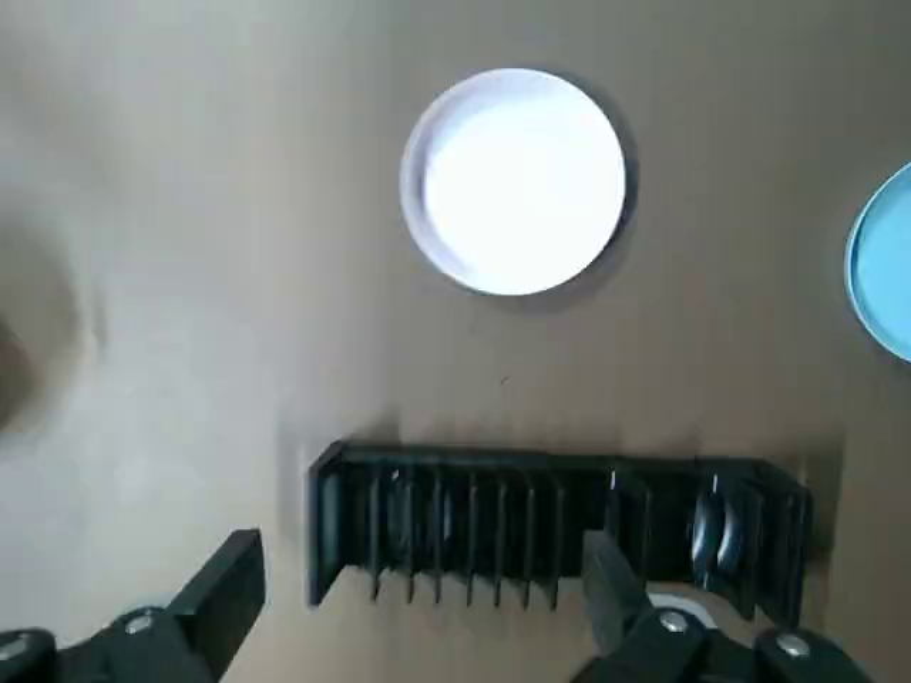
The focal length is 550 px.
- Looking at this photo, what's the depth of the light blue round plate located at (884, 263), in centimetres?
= 47.4
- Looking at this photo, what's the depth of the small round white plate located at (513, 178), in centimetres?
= 48.2
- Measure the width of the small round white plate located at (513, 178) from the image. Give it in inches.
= 7.7
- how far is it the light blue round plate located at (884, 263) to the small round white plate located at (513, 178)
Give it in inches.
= 13.0
